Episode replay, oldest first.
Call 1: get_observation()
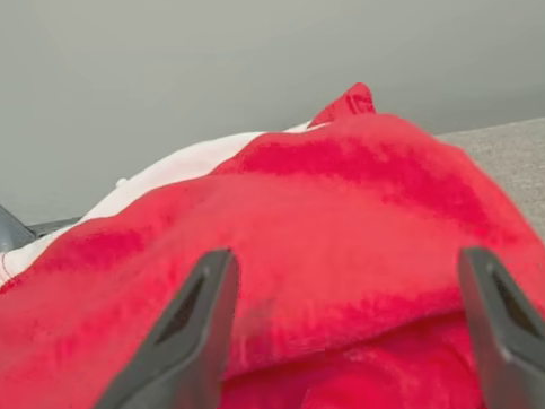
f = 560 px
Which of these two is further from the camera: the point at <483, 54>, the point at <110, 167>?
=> the point at <110, 167>
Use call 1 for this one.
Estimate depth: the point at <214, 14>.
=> The depth is 472 mm.
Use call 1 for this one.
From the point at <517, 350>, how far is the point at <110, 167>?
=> Close to 611 mm.
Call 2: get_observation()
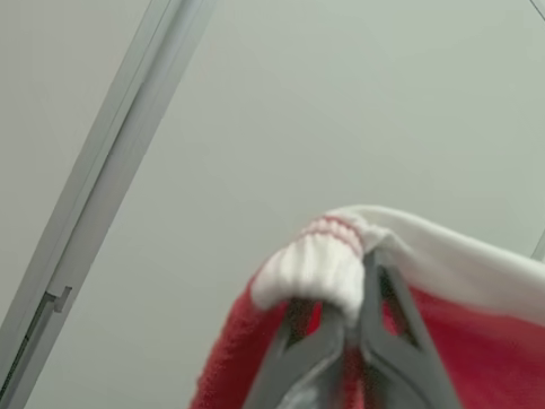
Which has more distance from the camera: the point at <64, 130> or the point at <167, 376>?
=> That would be the point at <167, 376>.
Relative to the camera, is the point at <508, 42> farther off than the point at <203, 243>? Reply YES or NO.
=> YES
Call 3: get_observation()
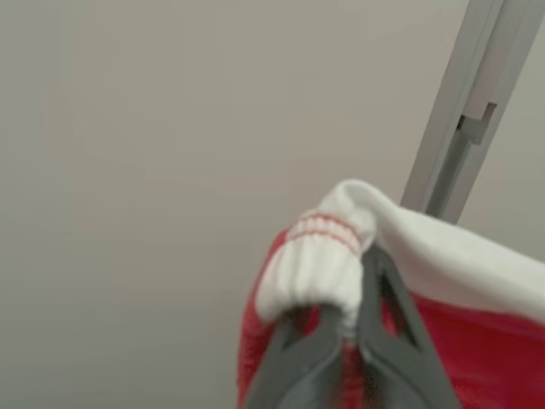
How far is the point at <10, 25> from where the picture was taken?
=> Looks like 281 mm.
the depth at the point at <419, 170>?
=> It's 393 mm away.
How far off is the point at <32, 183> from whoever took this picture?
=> The camera is 325 mm from the point at <32, 183>.
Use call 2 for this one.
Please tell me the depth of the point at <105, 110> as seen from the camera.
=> Looks like 629 mm.
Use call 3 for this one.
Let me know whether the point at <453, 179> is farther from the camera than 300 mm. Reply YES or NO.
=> YES
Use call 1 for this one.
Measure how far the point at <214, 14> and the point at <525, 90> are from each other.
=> It comes to 287 mm.
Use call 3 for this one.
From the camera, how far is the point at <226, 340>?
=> Around 425 mm.
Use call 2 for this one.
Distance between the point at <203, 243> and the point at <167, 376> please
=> Straight line: 196 mm.
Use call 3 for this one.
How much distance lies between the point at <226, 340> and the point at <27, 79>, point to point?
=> Looks like 226 mm.
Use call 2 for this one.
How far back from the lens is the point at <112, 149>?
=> It's roughly 654 mm from the lens.
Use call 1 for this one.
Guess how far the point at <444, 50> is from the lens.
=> 467 mm from the camera.
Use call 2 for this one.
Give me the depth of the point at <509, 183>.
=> Approximately 1066 mm.
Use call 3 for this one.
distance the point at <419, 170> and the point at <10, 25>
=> They're about 262 mm apart.
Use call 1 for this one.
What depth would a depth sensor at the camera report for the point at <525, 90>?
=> I'd estimate 488 mm.
